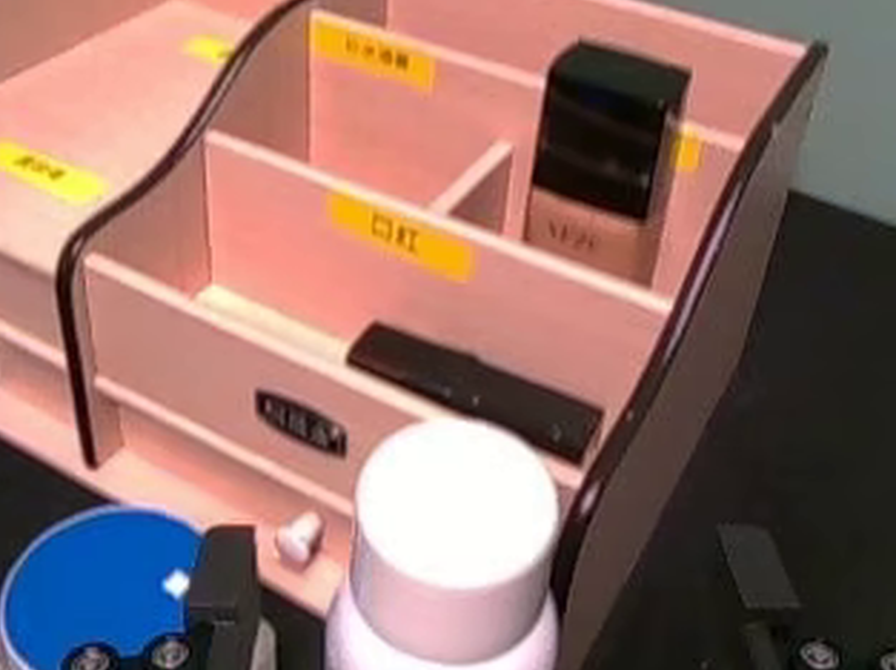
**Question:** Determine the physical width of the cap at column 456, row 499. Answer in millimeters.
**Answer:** Approximately 32 mm

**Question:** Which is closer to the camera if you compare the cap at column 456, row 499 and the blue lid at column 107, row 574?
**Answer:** The cap

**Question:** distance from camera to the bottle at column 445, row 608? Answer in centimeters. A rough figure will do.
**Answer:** Approximately 18 cm

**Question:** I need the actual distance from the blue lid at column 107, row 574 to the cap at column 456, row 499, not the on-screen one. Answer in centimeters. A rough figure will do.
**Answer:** Approximately 13 cm

